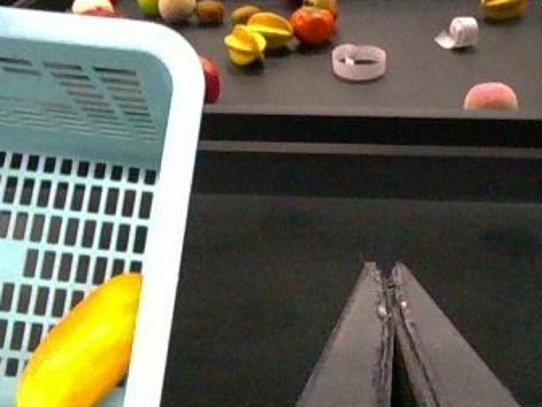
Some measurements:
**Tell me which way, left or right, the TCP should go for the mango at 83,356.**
I'd say left.

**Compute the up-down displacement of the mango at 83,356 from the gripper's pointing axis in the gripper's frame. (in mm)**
Just 266 mm down.

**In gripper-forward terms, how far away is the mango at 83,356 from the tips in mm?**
Looks like 214 mm.

